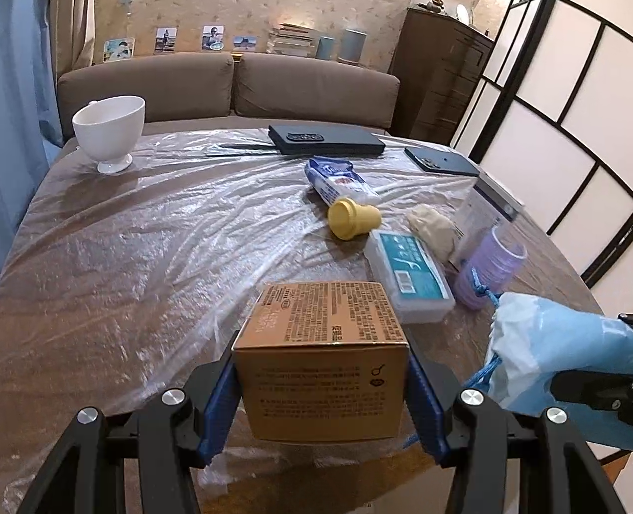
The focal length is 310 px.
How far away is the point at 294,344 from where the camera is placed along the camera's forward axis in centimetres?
8.6

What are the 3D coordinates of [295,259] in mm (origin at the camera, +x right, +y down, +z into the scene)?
(-16, 2, 234)

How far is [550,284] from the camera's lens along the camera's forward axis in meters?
0.29

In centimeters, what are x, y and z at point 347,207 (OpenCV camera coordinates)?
(2.5, -4.0, 24.3)

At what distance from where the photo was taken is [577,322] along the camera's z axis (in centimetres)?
9.6

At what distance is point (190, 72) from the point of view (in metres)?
1.16

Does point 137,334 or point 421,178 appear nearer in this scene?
point 137,334

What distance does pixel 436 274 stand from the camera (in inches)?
8.69

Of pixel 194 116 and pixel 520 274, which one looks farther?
pixel 194 116

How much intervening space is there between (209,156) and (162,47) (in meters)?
1.48

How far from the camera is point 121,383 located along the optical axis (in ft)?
0.45

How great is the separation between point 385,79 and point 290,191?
5.208 feet

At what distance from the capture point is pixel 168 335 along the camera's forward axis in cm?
16.7

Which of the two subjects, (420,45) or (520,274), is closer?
(520,274)

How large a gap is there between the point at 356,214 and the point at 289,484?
0.20m

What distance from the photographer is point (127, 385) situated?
139 mm

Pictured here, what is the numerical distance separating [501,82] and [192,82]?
4.632 feet

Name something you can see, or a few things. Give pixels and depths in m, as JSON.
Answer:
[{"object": "black case", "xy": [326, 139], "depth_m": 0.366}, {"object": "yellow cap", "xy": [352, 217], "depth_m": 0.243}, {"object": "phone", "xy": [443, 160], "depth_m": 0.446}, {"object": "white cup", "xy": [110, 130], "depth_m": 0.224}, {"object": "crumpled tissue", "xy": [433, 232], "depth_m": 0.231}, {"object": "plastic-covered table", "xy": [124, 265], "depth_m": 0.194}]
